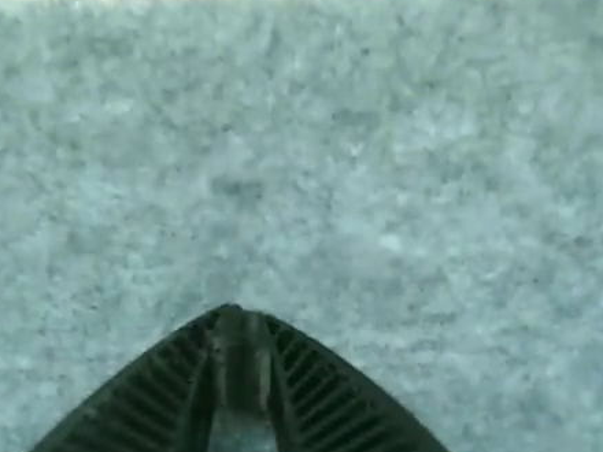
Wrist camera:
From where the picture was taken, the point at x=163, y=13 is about 0.11 meters away.
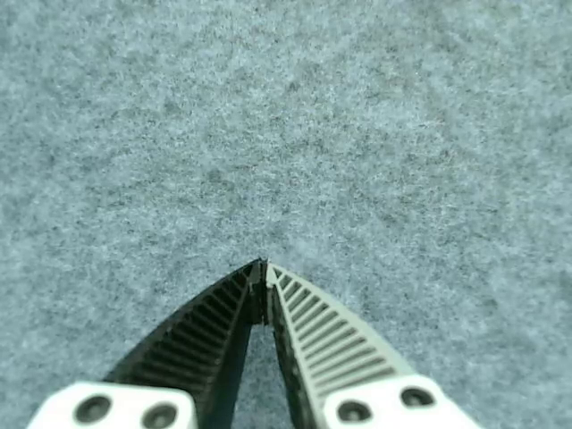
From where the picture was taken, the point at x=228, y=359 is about 0.09 meters away.
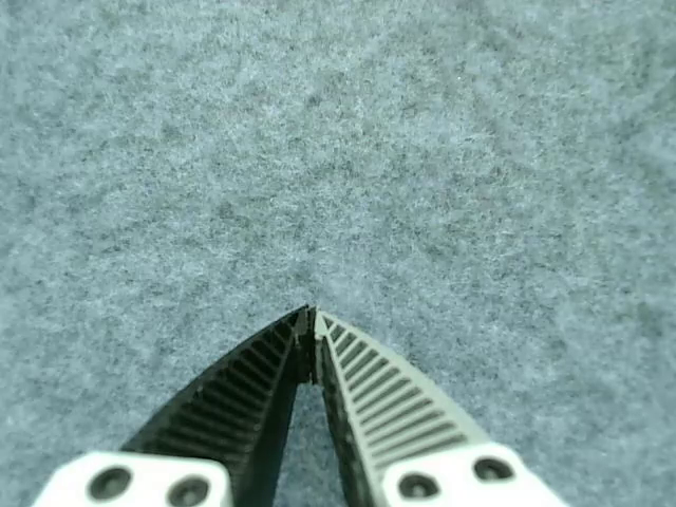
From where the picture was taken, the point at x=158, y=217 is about 0.13 meters away.
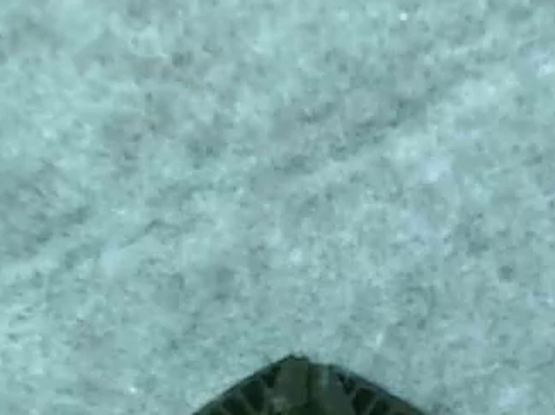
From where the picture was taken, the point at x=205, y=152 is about 0.12 meters away.
